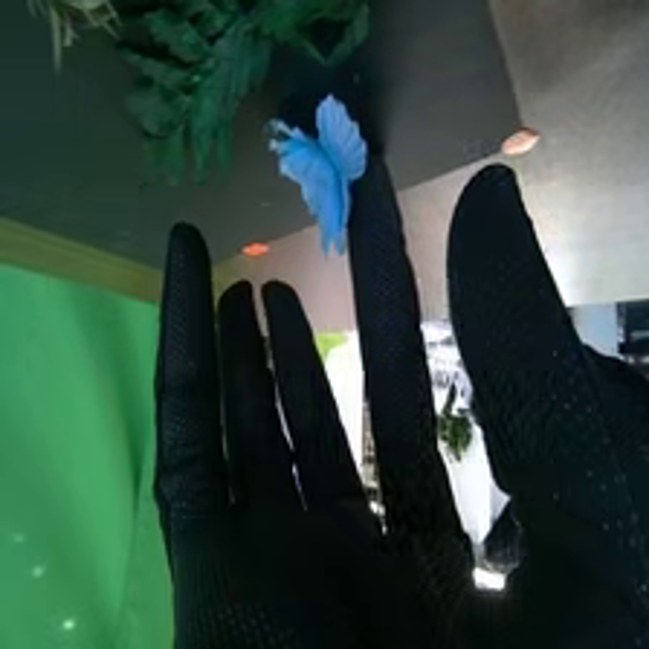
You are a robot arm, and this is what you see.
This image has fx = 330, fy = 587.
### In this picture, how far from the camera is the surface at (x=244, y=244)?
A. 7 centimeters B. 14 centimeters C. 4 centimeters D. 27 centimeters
D.

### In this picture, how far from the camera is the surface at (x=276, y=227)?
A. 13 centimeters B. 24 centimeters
B.

